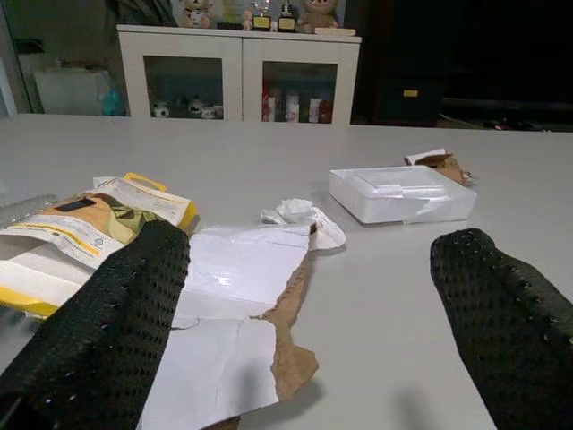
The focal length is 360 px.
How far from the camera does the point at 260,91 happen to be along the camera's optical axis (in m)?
1.13

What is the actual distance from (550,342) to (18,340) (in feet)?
0.95

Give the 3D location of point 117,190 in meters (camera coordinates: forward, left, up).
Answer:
(0.334, 0.155, 0.020)

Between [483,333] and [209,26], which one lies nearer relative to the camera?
[483,333]

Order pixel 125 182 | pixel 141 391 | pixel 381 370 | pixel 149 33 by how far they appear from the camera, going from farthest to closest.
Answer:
pixel 149 33
pixel 125 182
pixel 381 370
pixel 141 391

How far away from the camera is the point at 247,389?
0.18m

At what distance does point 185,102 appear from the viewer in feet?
3.85

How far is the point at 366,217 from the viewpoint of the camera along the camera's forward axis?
0.39 m

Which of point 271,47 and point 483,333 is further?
point 271,47

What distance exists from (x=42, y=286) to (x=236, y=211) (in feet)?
0.73

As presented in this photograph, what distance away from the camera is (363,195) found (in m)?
0.39

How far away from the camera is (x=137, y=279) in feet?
0.23

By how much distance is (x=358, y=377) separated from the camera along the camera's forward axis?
22.8cm

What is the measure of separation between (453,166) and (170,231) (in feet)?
1.74

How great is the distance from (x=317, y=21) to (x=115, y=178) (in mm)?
1154

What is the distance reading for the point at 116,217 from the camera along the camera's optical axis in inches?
11.33

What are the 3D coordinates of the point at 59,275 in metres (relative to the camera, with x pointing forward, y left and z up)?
(0.230, 0.144, -0.040)

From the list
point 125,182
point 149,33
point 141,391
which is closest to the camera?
point 141,391

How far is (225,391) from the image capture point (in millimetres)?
186

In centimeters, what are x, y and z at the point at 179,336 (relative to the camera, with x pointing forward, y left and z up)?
(22.3, 6.6, -7.7)

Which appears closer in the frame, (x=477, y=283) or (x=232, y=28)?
(x=477, y=283)

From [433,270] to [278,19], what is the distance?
4.440 ft

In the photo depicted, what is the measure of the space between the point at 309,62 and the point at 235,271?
3.164ft
